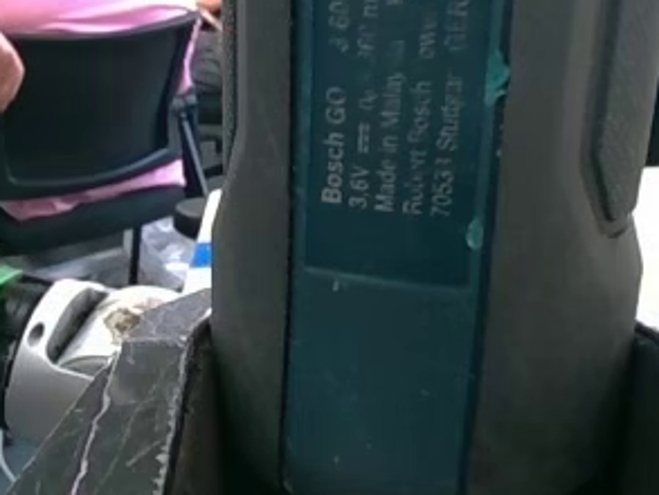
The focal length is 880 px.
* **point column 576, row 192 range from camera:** 65 mm.
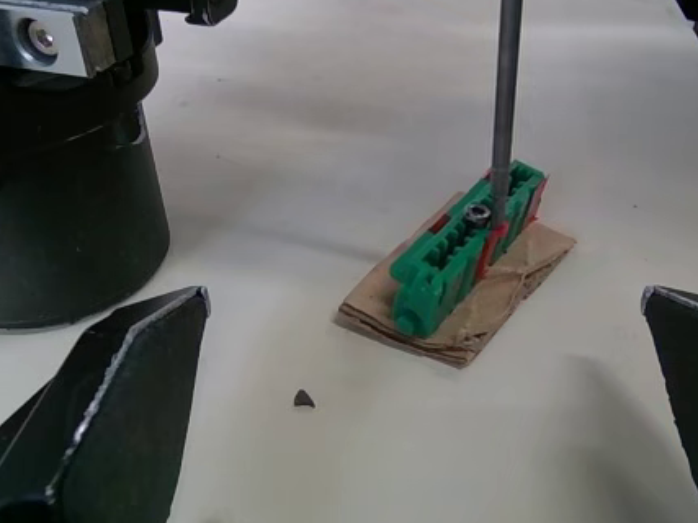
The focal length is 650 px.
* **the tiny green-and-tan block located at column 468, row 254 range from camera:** 119 mm.
